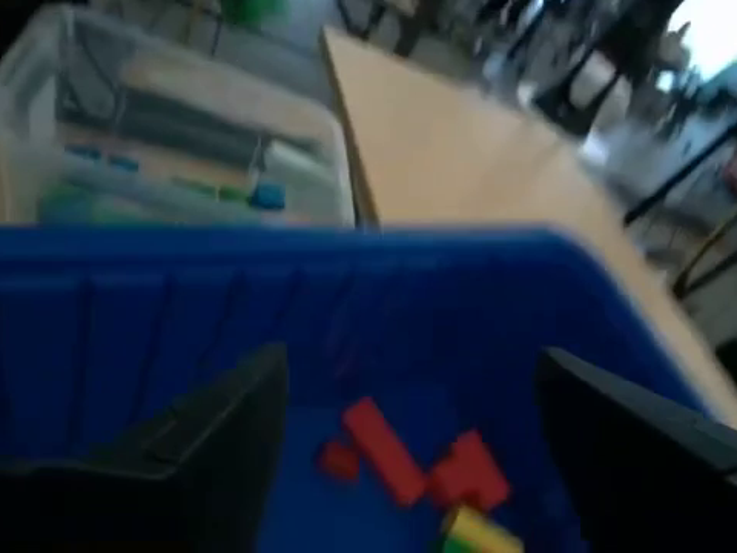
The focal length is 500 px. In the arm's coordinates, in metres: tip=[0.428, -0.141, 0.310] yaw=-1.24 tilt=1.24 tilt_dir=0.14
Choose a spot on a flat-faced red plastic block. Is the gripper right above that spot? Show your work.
Flat-faced red plastic block: pixel (378, 443)
Spot straight below the gripper: below the picture
Offset right in the picture ≈ 0.143 m
Offset up in the picture ≈ 0.146 m
Picture right, in the arm's axes = (cos(yaw), sin(yaw)) = (cos(-1.24), sin(-1.24)) = (0.325, -0.946)
Picture up, in the arm's axes = (-sin(yaw), cos(yaw)) = (0.946, 0.325)
Move = offset right · picture right + offset up · picture up = 0.143 · (0.325, -0.946) + 0.146 · (0.946, 0.325) = (0.185, -0.088) m
New position = tip + move = (0.428, -0.141) + (0.185, -0.088) = (0.613, -0.229) m
Length of the move = √(0.185² + (-0.088)²) = 0.205 m
Lined up (within 0.02 m)? 0.205 ≥ 0.02, so no
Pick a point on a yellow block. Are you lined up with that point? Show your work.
Yellow block: pixel (470, 527)
Spot straight below the gripper: below the picture
Offset right in the picture ≈ 0.216 m
Offset up in the picture ≈ 0.087 m
Picture right, in the arm's axes = (cos(yaw), sin(yaw)) = (cos(-1.24), sin(-1.24)) = (0.325, -0.946)
Picture up, in the arm's axes = (-sin(yaw), cos(yaw)) = (0.946, 0.325)
Move = offset right · picture right + offset up · picture up = 0.216 · (0.325, -0.946) + 0.087 · (0.946, 0.325) = (0.153, -0.176) m
New position = tip + move = (0.428, -0.141) + (0.153, -0.176) = (0.581, -0.317) m
Length of the move = √(0.153² + (-0.176)²) = 0.233 m
Lined up (within 0.02 m)? 0.233 ≥ 0.02, so no
